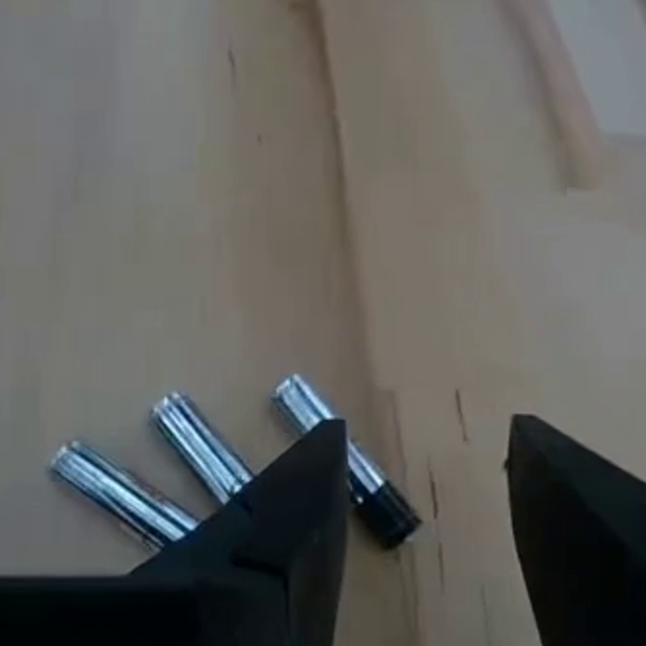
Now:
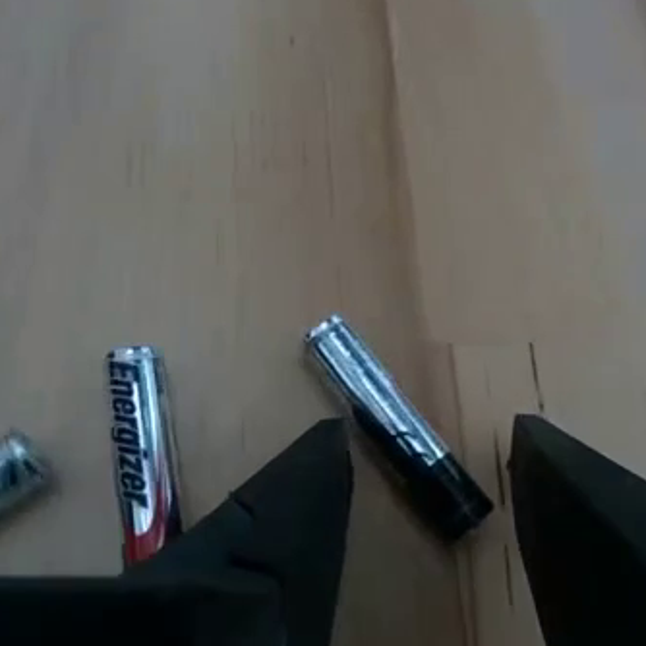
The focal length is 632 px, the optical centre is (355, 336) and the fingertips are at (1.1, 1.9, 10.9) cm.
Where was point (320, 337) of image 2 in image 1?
[283, 391]
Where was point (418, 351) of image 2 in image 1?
[367, 397]
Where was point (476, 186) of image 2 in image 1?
[411, 265]
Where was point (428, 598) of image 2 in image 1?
[379, 593]
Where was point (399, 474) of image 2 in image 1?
[357, 493]
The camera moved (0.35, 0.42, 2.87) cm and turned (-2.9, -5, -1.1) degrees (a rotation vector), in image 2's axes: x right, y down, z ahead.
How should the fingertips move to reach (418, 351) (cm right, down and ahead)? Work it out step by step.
Same point in image 1: (367, 397)
Lens distortion: small
With the camera's turn undone = (367, 397) rotated by (2.9, 5, 1.1) degrees = (421, 366)
Parallax in y = 366 - 351 = 15 px
Pixels from centre = 366 - 336 = 30 px
Depth = (focal length · move down - pixels from centre · move ahead) / parallax = (632 · 0.42 - 30 · 2.87) / 15 = (265.44 - 86.1) / 15 = 179.34 / 15 = 12.0 cm
Right of the camera = (x - centre x) · depth / focal length = (418 - 355) · 12.0 / 632 = 1.2 cm
Down from the camera = (y - centre y) · depth / focal length = (351 - 336) · 12.0 / 632 = 0.3 cm
Offset = (right, down, depth) - fingertips = (1.2, 0.3, 12.0) - (1.1, 1.9, 10.9) = (0.1, -1.6, 1.1) cm
Between the fingers? maybe
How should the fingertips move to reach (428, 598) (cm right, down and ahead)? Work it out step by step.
Same point in image 1: (379, 593)
Lens distortion: small
With the camera's turn undone = (379, 593) rotated by (2.9, 5, 1.1) degrees = (429, 559)
Parallax in y = 559 - 598 = -39 px
Pixels from centre = 559 - 336 = 223 px
Depth = (focal length · move down - pixels from centre · move ahead) / parallax = (632 · 0.42 - 223 · 2.87) / (-39) = (265.44 - 640.01) / (-39) = -374.57 / (-39) = 9.6 cm
Right of the camera = (x - centre x) · depth / focal length = (428 - 355) · 9.6 / 632 = 1.1 cm
Down from the camera = (y - centre y) · depth / focal length = (598 - 336) · 9.6 / 632 = 4.0 cm
Offset = (right, down, depth) - fingertips = (1.1, 4.0, 9.6) - (1.1, 1.9, 10.9) = (0.0, 2.1, -1.3) cm
Between the fingers? maybe
